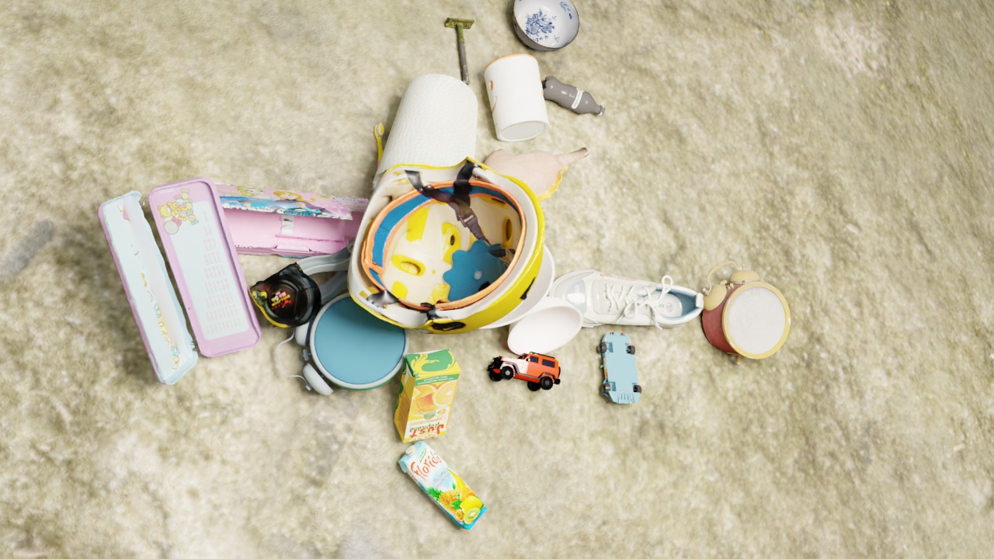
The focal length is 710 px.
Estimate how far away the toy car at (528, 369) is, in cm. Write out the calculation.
Opposite edges: (487, 371), (560, 371)
Actual size ≈ 10.1 cm
Size in the image = 560 − 487 = 73 px
Distance = focal length × actual size ÷ size in the image = 710 × 10.1 ÷ 73 = 98.2 cm
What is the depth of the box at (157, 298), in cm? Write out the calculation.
Opposite edges: (124, 194), (184, 374)
Actual size ≈ 21.6 cm
Size in the image = √((184 − 124)² + (374 − 194)²) = 190 px
Distance = focal length × actual size ÷ size in the image = 710 × 21.6 ÷ 190 = 80.7 cm
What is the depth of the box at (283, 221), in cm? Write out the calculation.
Opposite edges: (217, 191), (366, 205)
Actual size ≈ 18.9 cm
Size in the image = √((366 − 217)² + (205 − 191)²) = 150 px
Distance = focal length × actual size ÷ size in the image = 710 × 18.9 ÷ 150 = 89.5 cm
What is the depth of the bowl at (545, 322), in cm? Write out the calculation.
Opposite edges: (514, 353), (573, 305)
Actual size ≈ 10.5 cm
Size in the image = √((573 − 514)² + (353 − 305)²) = 76 px
Distance = focal length × actual size ÷ size in the image = 710 × 10.5 ÷ 76 = 98.1 cm
